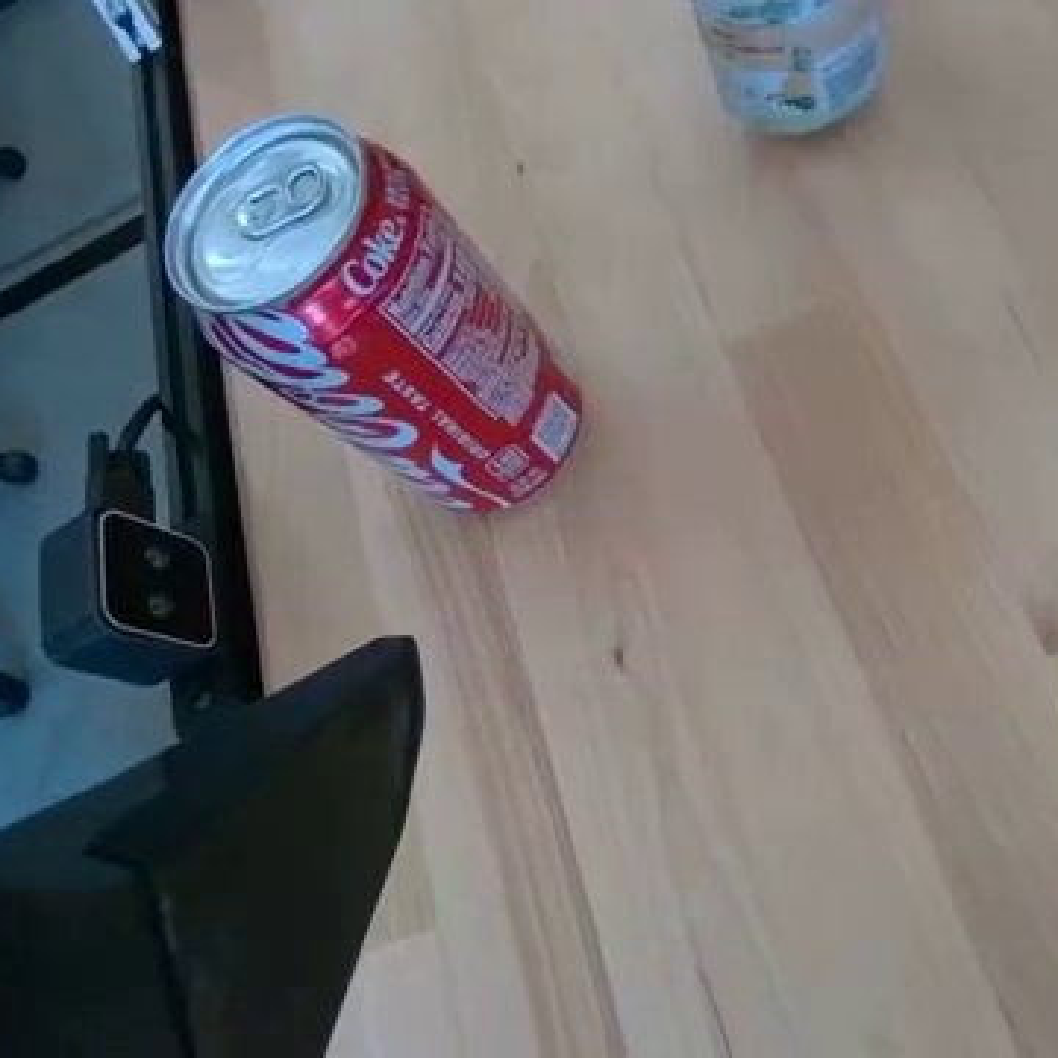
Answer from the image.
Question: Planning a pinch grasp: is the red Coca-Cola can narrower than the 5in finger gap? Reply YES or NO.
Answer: YES.

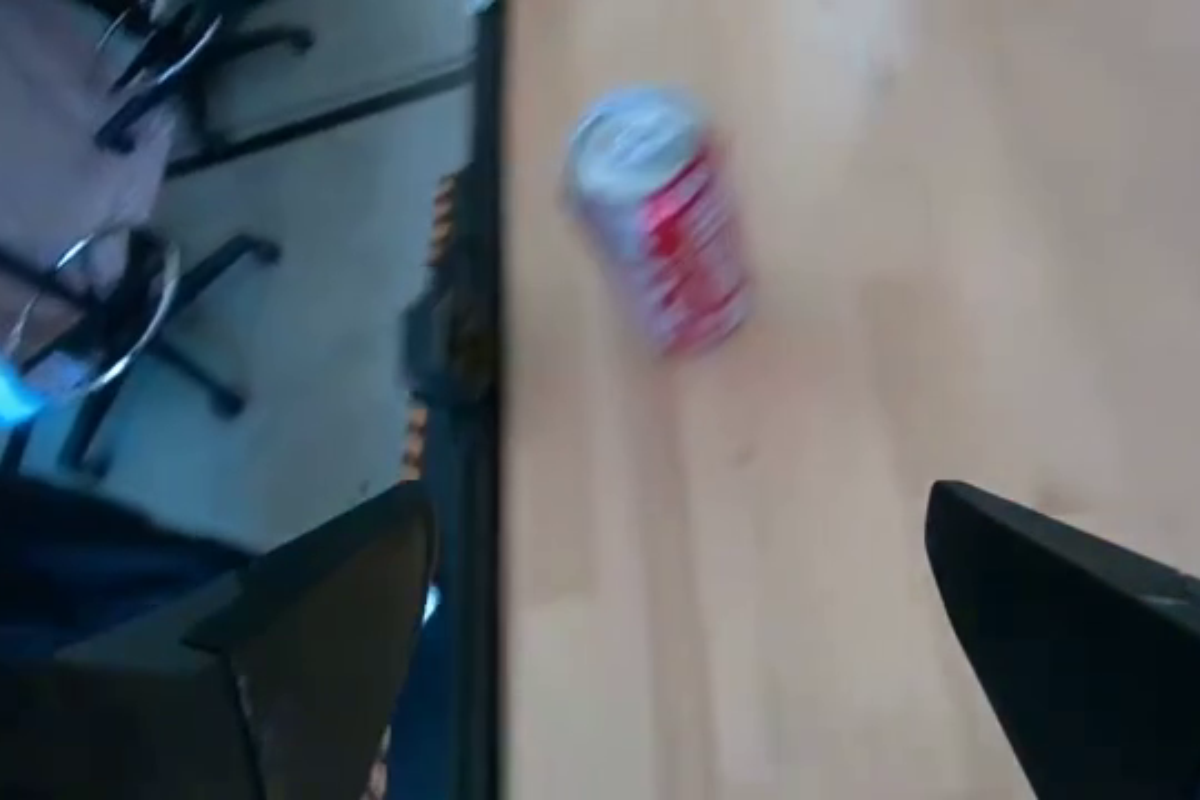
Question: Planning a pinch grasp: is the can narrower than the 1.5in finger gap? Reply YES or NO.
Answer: NO.

